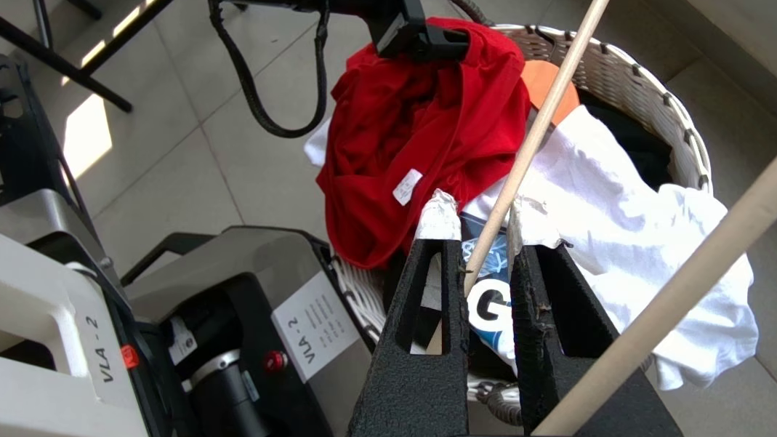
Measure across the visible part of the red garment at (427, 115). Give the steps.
Actual size ≈ 21.7 cm
Edge pixels: (325, 195), (517, 46)
Size in pixels = √((517 - 325)² + (195 - 46)²) = 243 px
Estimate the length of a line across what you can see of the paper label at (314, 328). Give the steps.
Actual size ≈ 9.7 cm
Edge pixels: (295, 293), (332, 360)
Size in pixels = √((332 - 295)² + (360 - 293)²) = 77 px
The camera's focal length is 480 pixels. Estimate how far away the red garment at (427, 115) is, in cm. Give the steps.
Distance from the camera = focal length × actual size / size in pixels = 480 × 21.7 / 243 = 42.9 cm
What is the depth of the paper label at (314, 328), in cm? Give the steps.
Distance from the camera = focal length × actual size / size in pixels = 480 × 9.7 / 77 = 60.5 cm
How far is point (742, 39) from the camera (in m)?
0.611
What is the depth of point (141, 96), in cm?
119.3
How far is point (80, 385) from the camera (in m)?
0.364
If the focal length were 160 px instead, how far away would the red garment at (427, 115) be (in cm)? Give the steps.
Distance from the camera = focal length × actual size / size in pixels = 160 × 21.7 / 243 = 14.3 cm
